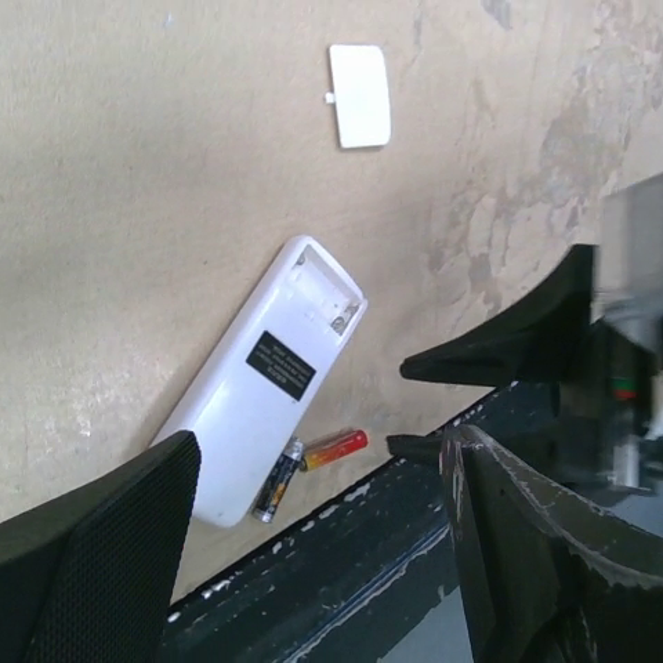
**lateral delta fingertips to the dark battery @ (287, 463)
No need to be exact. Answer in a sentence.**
To be in line with the dark battery @ (287, 463), the fingertips should slide 27 millimetres to the left.

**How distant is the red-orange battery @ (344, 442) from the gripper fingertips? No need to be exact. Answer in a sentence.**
Right now, the red-orange battery @ (344, 442) is 169 millimetres from the gripper tips.

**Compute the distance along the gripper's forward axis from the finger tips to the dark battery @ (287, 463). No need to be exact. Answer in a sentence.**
Looking down the gripper's axis, the fingertips are behind the dark battery @ (287, 463) by 66 millimetres.

